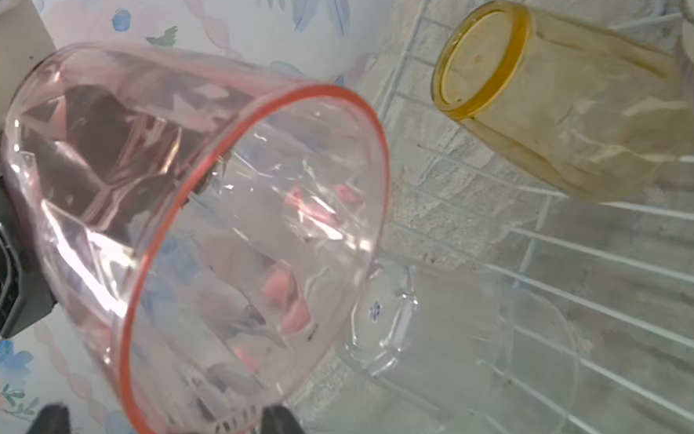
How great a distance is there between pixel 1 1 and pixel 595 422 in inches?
13.47

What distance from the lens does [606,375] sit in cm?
33.6

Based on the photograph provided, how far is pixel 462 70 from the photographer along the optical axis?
320 mm

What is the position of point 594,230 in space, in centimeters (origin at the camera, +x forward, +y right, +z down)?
(37.4, 13.2, 0.3)

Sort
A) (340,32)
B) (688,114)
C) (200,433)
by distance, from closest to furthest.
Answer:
(200,433) → (688,114) → (340,32)

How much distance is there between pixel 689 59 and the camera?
10.61 inches

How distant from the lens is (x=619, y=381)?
13.03 inches

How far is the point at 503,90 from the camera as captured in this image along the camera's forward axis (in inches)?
11.40

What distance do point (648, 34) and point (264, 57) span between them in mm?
478

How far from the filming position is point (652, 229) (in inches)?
13.62

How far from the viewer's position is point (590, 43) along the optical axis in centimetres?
29.5

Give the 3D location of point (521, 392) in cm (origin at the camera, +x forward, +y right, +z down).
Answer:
(37.9, 9.1, 9.2)

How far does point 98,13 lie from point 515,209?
1.799 ft

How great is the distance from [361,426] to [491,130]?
0.923 ft

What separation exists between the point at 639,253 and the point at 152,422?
30.4 cm

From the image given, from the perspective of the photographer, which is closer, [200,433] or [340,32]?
[200,433]

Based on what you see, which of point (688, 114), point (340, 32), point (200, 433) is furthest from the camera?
point (340, 32)

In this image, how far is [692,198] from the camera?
1.094 ft

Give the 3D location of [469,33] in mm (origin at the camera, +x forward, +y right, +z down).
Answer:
(324, 64, -98)

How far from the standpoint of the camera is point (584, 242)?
1.232ft

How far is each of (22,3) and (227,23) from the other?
565 mm

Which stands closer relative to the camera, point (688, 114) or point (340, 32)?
point (688, 114)
